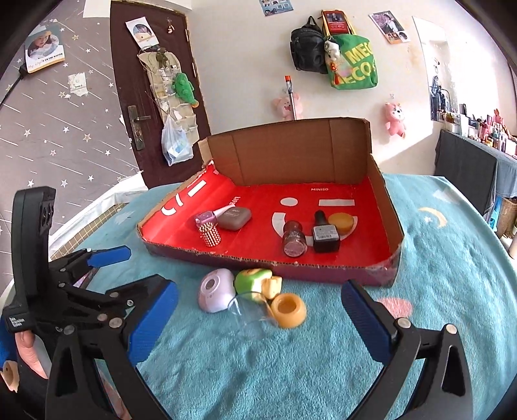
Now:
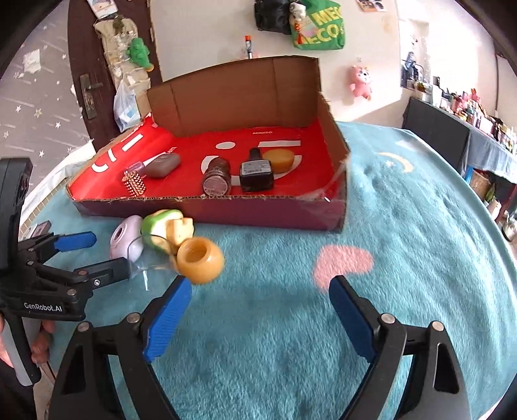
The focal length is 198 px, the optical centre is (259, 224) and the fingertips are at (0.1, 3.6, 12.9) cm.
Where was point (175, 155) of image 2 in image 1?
[247, 210]
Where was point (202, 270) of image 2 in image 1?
[293, 319]
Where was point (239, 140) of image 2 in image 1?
[300, 196]
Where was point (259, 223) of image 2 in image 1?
[330, 280]
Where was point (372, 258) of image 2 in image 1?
[411, 307]
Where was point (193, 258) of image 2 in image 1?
[286, 310]
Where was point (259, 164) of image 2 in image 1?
[328, 230]
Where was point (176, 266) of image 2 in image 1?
[273, 315]
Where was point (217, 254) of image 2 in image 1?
[303, 307]
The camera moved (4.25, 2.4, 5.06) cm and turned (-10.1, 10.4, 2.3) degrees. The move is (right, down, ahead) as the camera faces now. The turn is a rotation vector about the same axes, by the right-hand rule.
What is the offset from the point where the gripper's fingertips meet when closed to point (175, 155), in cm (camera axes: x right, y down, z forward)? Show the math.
In image 1: (247, 210)
Lens distortion: too large to triangulate
Depth ≈ 25.9 cm
Right of the camera ≈ -12.1 cm
Down from the camera ≈ -10.0 cm
From the fingertips = (right, down, depth) - fingertips = (-12.1, -10.0, 25.9) - (0.1, 3.6, 12.9) = (-12.2, -13.6, 13.0) cm
If I closed now, would that point be between the fingertips? no
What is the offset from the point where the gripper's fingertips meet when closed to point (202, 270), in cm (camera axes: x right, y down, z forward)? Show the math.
In image 1: (293, 319)
Lens distortion: too large to triangulate
Depth ≈ 13.2 cm
Right of the camera ≈ -3.9 cm
Down from the camera ≈ 3.2 cm
From the fingertips = (right, down, depth) - fingertips = (-3.9, 3.2, 13.2) - (0.1, 3.6, 12.9) = (-4.0, -0.4, 0.3) cm
If I closed now, would that point be between the fingertips? maybe
